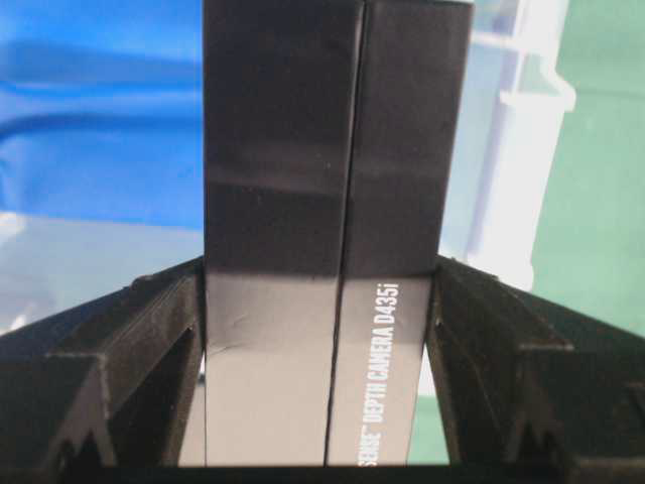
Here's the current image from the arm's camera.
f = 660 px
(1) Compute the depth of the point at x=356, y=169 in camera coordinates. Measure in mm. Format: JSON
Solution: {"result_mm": 133}
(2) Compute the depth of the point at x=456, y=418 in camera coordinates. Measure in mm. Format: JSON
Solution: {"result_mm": 130}
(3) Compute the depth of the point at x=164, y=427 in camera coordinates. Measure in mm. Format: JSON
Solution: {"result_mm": 124}
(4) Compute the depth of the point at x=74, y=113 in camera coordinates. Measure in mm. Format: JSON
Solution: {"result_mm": 374}
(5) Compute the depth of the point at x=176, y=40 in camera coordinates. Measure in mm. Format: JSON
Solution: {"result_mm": 360}
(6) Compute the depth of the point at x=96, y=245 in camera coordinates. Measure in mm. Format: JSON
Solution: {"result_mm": 413}
